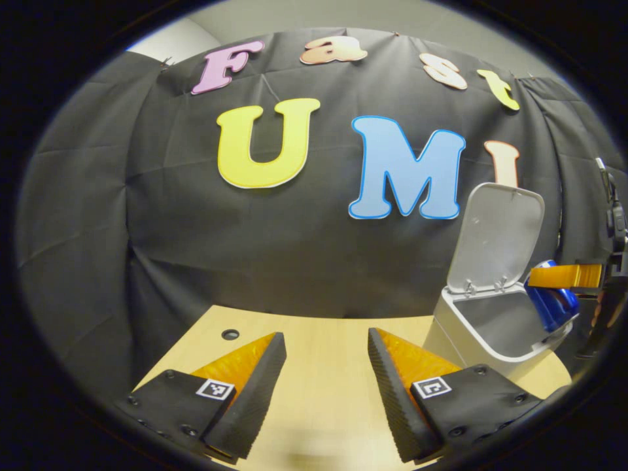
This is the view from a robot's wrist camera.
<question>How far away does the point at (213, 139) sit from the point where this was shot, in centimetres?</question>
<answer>It's about 55.1 cm away.</answer>
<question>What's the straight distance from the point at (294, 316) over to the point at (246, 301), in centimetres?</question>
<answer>It's about 17.9 cm.</answer>
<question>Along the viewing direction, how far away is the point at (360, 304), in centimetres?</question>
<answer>62.4 cm, roughly.</answer>
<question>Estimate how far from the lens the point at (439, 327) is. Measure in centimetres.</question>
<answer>It's about 28.7 cm away.</answer>
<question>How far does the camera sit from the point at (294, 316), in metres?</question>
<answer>It's about 0.691 m away.</answer>
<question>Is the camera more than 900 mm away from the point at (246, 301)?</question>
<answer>No</answer>
